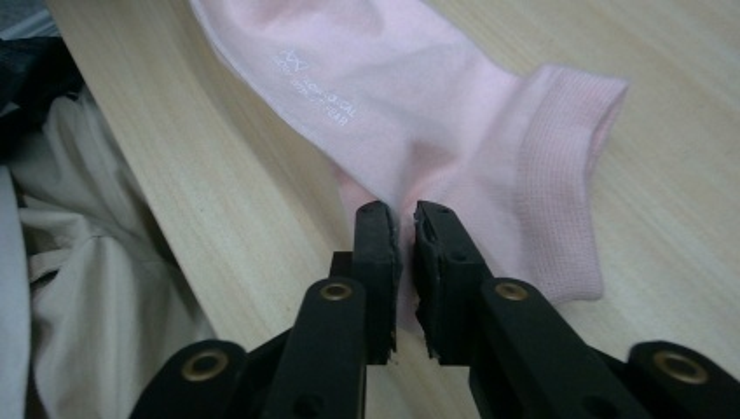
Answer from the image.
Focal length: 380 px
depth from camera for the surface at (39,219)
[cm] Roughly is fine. 17cm
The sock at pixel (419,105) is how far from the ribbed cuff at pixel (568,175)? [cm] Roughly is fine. 5cm
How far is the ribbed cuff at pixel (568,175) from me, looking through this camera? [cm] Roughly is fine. 11cm
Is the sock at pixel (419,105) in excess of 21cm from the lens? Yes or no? No
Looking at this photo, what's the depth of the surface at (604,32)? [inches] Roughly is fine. 6in
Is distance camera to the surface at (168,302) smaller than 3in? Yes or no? No
